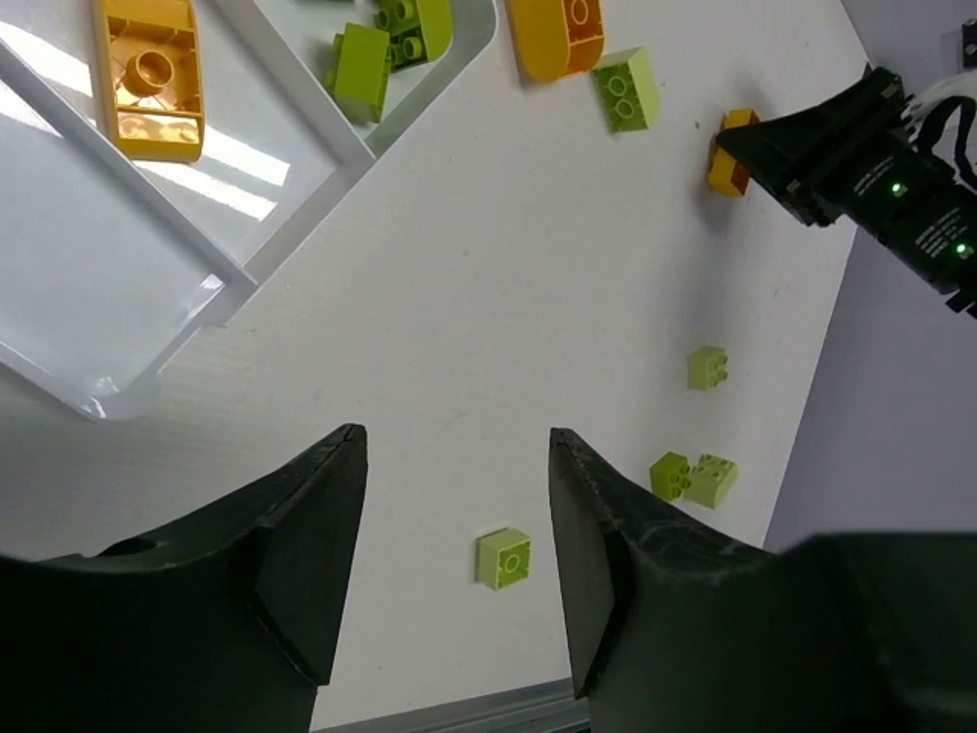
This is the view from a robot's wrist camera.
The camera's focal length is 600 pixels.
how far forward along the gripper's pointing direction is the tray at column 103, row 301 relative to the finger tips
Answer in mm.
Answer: 95 mm
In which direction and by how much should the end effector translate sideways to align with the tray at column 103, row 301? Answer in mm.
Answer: Left: 149 mm
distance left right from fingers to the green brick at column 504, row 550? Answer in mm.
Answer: Right: 23 mm
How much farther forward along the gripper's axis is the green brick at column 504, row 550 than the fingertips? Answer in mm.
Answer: 82 mm
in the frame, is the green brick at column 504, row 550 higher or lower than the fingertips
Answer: Lower
